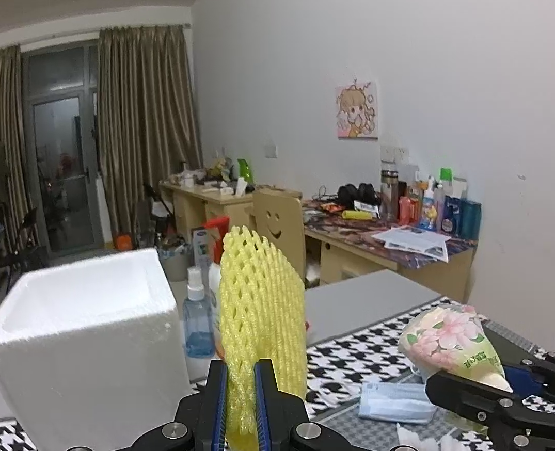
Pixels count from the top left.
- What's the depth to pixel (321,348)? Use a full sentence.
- Pixel (321,348) sits 0.430 m from the camera.
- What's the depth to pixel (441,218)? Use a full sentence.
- Pixel (441,218) sits 1.152 m from the camera.
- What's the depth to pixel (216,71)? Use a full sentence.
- Pixel (216,71) sits 3.005 m from the camera.
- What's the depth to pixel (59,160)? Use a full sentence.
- Pixel (59,160) sits 3.013 m from the camera.
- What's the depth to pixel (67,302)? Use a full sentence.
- Pixel (67,302) sits 0.310 m from the camera.
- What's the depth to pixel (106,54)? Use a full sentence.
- Pixel (106,54) sits 2.909 m from the camera.
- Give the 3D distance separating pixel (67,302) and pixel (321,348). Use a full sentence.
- The vector from pixel (67,302) to pixel (321,348) has a length of 0.349 m.
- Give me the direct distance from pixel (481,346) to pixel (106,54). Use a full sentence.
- The Euclidean distance from pixel (481,346) to pixel (106,54) measures 4.013 m.
